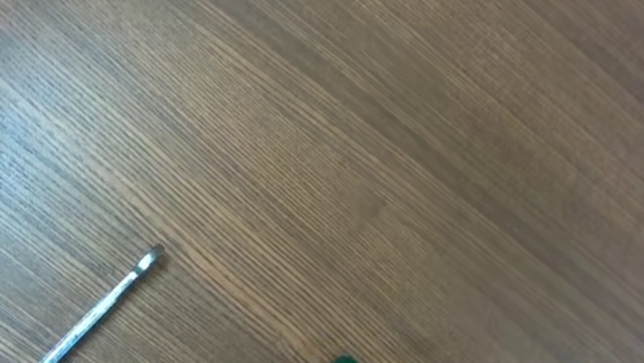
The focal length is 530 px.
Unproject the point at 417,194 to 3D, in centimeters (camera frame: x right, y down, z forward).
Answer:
(5.3, 0.8, 31.2)

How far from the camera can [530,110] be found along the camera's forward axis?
35.5cm

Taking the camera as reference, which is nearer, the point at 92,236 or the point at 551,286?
the point at 92,236

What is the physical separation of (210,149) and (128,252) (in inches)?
2.71

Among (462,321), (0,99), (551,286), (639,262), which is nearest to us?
(0,99)

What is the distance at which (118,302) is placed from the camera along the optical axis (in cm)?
23.9

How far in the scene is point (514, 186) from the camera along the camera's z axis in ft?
1.11

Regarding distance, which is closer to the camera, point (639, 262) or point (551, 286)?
point (551, 286)

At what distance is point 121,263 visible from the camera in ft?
0.80

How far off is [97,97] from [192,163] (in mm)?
59

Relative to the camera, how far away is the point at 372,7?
0.33 m

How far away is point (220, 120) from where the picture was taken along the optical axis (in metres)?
0.28

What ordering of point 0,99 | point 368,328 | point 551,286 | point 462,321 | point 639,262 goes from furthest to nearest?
point 639,262 → point 551,286 → point 462,321 → point 368,328 → point 0,99

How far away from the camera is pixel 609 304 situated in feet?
1.13

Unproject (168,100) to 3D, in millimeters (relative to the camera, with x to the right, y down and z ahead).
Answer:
(-81, -43, 271)

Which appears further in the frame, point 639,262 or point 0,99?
point 639,262

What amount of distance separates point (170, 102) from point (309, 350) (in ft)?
0.49

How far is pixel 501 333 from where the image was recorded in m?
0.31

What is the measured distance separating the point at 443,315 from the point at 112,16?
0.798ft

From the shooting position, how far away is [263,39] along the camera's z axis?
30.0cm

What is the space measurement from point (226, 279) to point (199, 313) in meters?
0.02

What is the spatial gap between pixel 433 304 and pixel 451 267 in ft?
0.08

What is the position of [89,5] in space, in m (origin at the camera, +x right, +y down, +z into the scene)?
(-0.123, -0.093, 0.268)
